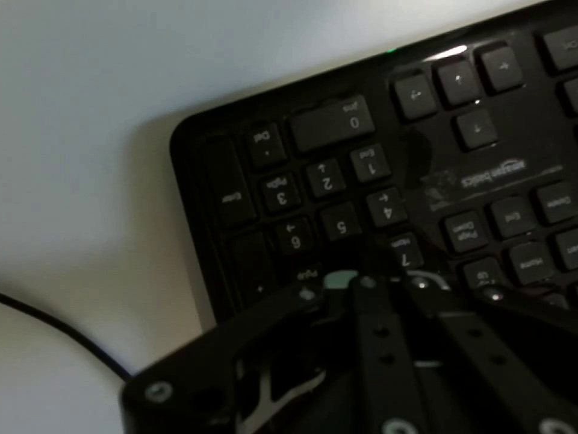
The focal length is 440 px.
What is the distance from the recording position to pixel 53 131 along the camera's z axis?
196 millimetres

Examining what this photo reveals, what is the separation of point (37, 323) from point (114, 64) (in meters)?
0.119

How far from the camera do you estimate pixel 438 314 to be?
10.6cm

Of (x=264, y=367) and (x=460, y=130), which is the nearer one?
(x=264, y=367)

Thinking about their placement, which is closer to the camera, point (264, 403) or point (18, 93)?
point (264, 403)

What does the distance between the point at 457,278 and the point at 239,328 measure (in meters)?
0.104

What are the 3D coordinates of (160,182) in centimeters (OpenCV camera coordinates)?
(-5.7, -1.5, 19.5)

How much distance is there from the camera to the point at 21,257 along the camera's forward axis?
19.4 cm

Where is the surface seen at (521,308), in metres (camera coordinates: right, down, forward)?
(0.060, 0.024, 0.114)

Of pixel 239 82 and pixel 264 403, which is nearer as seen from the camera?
pixel 264 403

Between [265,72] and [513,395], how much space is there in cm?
16.2

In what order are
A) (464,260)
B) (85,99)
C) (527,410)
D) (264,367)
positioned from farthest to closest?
1. (85,99)
2. (464,260)
3. (264,367)
4. (527,410)

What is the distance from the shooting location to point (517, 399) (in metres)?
0.076

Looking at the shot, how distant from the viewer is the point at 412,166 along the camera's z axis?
17.9 centimetres

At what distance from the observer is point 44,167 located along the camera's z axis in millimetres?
196

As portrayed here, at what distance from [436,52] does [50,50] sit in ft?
0.556

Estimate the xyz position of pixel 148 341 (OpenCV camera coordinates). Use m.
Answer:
(-0.061, 0.054, 0.192)

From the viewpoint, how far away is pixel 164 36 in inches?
7.82

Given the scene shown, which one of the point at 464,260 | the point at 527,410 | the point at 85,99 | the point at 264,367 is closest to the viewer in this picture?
the point at 527,410

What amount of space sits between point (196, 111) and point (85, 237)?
74 mm

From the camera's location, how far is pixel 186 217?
18.0 cm

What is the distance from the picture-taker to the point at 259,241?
0.575 ft

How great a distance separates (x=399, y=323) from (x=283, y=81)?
0.131 m
